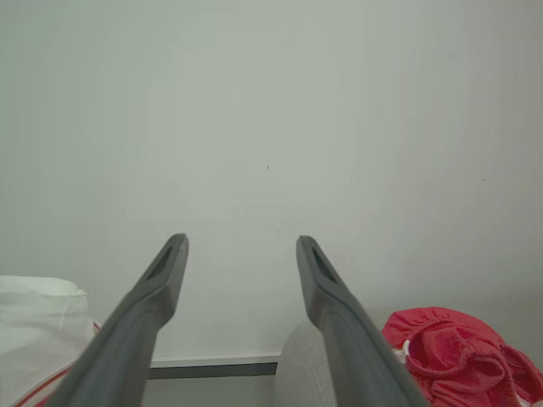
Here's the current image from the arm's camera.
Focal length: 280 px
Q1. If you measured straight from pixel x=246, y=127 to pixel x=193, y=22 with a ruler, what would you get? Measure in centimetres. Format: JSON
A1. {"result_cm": 24.7}

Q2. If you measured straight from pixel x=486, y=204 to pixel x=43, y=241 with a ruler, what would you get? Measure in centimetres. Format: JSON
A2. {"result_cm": 114.4}

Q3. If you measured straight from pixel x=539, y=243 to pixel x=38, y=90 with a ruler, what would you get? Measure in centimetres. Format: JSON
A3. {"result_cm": 133.2}

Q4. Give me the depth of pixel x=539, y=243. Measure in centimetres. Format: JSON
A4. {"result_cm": 77.4}

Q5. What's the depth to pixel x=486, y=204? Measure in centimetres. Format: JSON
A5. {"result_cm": 74.1}

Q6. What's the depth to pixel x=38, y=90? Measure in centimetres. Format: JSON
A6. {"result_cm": 59.2}

